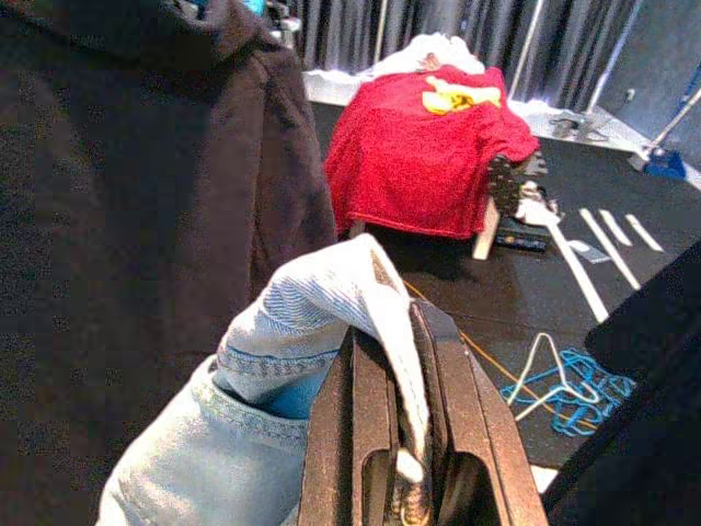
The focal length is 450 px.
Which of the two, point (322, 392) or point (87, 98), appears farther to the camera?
point (87, 98)

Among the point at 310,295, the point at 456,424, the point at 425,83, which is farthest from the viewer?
the point at 425,83

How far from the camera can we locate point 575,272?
4.846ft

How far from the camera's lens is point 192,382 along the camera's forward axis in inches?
4.96

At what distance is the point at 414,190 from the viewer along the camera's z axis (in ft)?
3.969

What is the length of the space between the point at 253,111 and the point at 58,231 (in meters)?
0.152

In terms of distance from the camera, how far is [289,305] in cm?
9.5

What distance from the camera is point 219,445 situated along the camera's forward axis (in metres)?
0.121

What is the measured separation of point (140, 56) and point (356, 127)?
1.027 meters

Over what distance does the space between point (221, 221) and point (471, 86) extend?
1.327 meters

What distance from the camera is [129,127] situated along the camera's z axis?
0.276 m

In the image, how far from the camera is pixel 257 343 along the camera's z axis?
107 millimetres

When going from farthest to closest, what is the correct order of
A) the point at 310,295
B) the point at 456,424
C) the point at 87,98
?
the point at 87,98 → the point at 310,295 → the point at 456,424

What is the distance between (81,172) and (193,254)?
88mm

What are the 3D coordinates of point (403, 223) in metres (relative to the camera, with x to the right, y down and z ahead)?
(0.143, -0.102, 1.228)

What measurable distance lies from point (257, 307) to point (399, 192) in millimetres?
1135

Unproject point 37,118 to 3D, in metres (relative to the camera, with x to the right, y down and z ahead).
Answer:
(-0.184, -0.082, 0.252)

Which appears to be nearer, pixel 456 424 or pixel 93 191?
pixel 456 424

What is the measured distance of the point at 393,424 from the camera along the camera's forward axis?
0.068 m

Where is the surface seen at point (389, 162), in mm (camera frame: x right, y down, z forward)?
(101, -265, 1197)

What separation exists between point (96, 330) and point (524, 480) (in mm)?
325

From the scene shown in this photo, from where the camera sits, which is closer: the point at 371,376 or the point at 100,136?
the point at 371,376

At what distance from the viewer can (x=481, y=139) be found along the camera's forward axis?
121.6 centimetres
